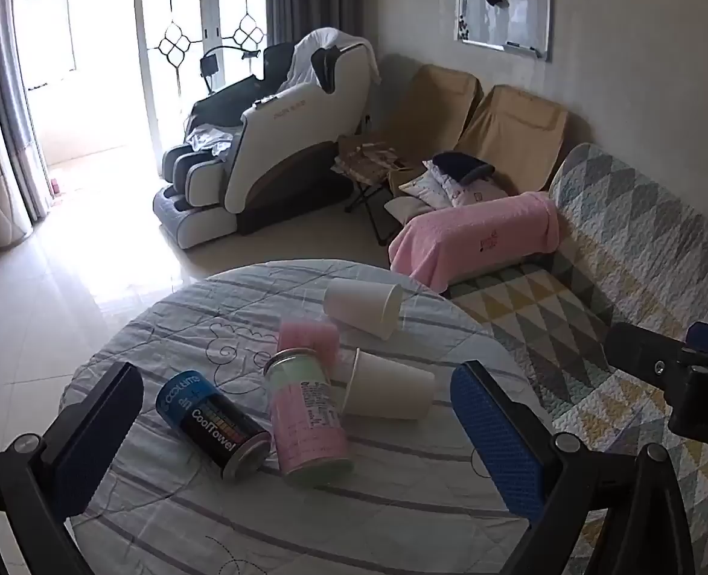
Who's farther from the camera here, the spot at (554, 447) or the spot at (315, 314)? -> The spot at (315, 314).
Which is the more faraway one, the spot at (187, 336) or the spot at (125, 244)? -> The spot at (125, 244).
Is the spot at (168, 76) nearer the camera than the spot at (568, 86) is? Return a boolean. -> False
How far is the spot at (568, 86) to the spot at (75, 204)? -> 3034 millimetres.
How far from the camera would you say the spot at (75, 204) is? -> 2092 millimetres.
